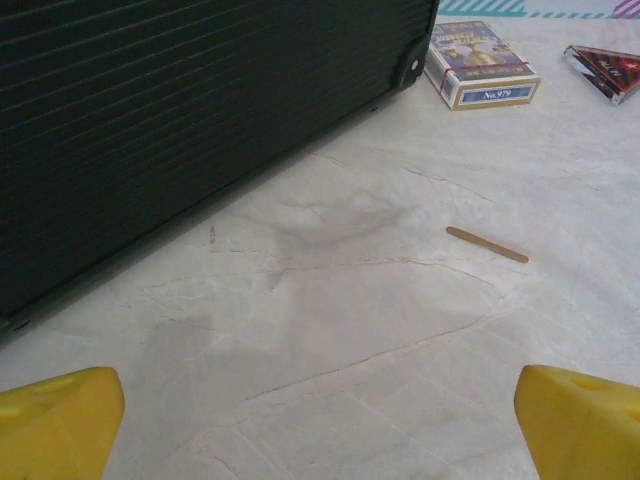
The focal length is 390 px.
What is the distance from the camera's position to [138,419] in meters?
0.14

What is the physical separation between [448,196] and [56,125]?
0.583ft

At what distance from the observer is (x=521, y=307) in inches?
6.71

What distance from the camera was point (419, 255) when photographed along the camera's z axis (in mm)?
187

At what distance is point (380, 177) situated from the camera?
0.721 feet

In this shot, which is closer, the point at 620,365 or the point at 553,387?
the point at 553,387

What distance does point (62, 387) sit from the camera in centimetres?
7.9

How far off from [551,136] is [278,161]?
175mm

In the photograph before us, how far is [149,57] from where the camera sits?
4.75 inches

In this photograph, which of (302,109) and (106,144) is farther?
(302,109)

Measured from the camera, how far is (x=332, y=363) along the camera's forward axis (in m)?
0.15

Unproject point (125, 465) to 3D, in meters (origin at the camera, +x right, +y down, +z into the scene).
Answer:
(-0.064, 0.076, 0.131)

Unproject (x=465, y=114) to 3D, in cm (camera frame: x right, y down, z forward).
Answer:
(10.0, -8.4, 25.8)

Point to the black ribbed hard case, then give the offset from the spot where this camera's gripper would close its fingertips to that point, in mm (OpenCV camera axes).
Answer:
(170,110), offset (-51, -81, 45)

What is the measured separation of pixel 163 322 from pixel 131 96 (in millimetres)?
90

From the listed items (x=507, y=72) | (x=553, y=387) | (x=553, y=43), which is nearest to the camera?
(x=553, y=387)

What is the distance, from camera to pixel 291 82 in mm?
172

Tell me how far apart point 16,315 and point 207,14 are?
128 millimetres
